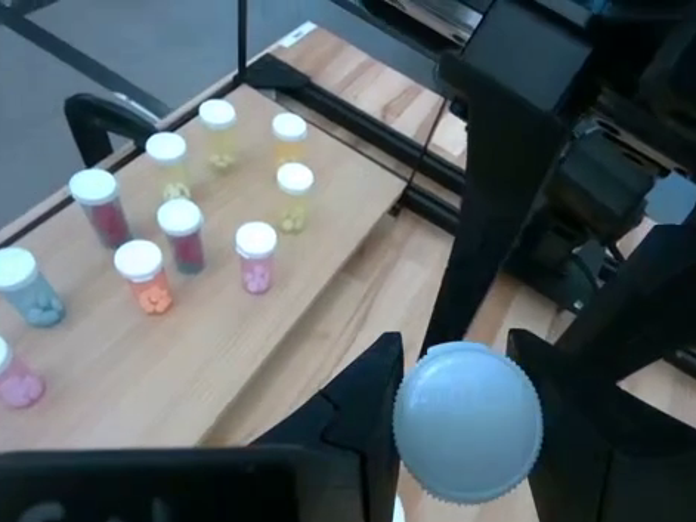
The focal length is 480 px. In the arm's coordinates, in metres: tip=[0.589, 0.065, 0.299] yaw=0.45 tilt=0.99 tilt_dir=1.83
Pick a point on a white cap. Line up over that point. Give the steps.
White cap: pixel (466, 419)
Where the gripper would land: (315, 518)
Offset right in the picture: about -0.006 m (measured in the arm's xy plane; from this camera angle, the point appears right of the landing spot)
Offset up in the picture: about -0.021 m (measured in the arm's xy plane; from this camera angle, the point appears above the landing spot)
Picture right, in the arm's axes = (cos(yaw), sin(yaw)) = (cos(0.45), sin(0.45)) = (0.900, 0.435)
Picture up, in the arm's axes = (-sin(yaw), cos(yaw)) = (-0.435, 0.900)
Move = offset right * picture right + offset up * picture up = -0.006 * (0.900, 0.435) + (-0.021) * (-0.435, 0.900) = (0.004, -0.022) m
Target = tip + move = (0.589, 0.065) + (0.004, -0.022) = (0.593, 0.043) m
Length of the move = sqrt(0.004^2 + (-0.022)^2) = 0.022 m
Lined up before moving (within 0.02 m)? 0.022 >= 0.02, so no
